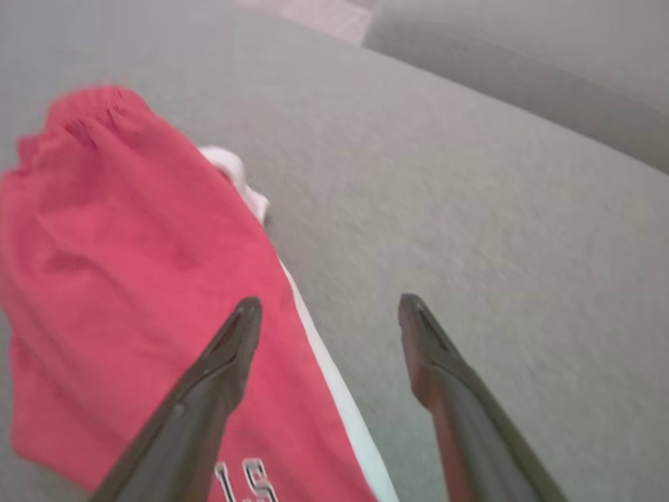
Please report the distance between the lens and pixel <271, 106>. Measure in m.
0.290 m

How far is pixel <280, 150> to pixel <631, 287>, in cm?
25.5 cm

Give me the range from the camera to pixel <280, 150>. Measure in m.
0.262 m

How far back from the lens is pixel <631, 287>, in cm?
22.0 cm

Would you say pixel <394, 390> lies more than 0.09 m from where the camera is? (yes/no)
yes

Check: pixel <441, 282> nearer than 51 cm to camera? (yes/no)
yes

